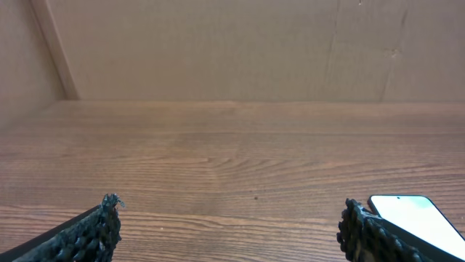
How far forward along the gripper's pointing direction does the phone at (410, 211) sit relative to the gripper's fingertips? About 14.8 cm
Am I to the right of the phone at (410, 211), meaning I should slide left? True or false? False
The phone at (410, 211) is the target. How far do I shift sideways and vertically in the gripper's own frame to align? Right 22.3 cm; down 14.6 cm
